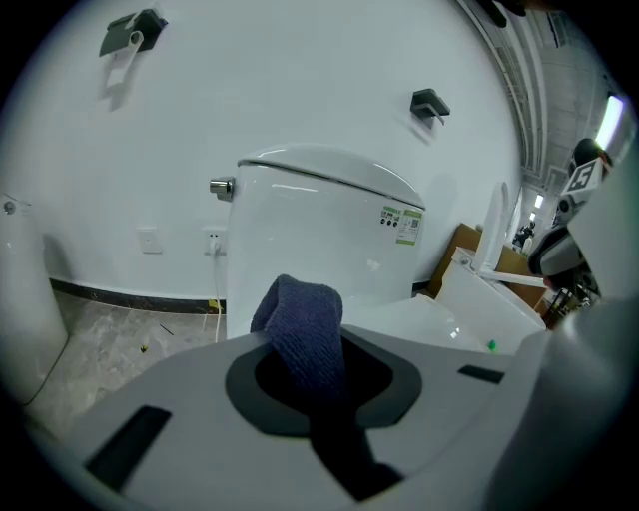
The estimated depth of the surface at 257,181 from the camera is 159 millimeters.
Along the camera's viewing axis, the surface at 264,160 is 155 millimeters out.
The camera sees the surface at 429,178 at a depth of 631 millimeters.
Along the camera's viewing axis, the surface at 240,194 is 159 millimeters out.
